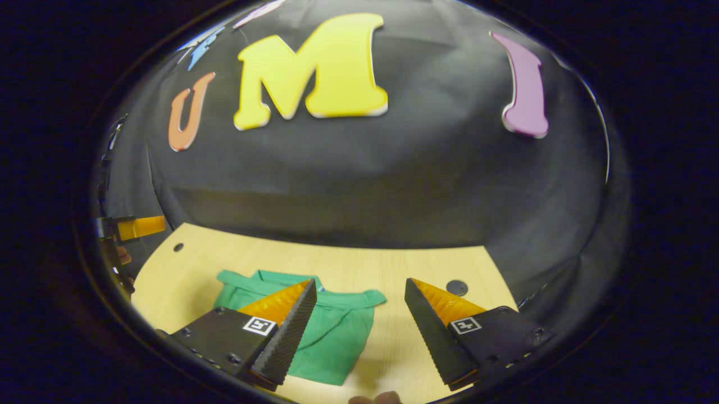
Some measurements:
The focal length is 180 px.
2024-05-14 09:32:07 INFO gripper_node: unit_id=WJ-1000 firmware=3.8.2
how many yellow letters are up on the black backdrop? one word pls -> One
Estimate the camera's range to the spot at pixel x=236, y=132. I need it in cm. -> It's roughly 30.1 centimeters from the lens.
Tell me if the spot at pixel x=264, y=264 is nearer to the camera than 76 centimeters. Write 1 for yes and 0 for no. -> 1
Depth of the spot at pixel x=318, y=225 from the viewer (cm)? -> Somewhere near 41.7 centimeters.
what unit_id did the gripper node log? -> WJ-1000
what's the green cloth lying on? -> The green cloth is lying on a light wood tabletop.
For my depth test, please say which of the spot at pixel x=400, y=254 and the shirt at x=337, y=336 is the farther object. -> Probably the spot at pixel x=400, y=254.
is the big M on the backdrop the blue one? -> No, the big M is yellow.
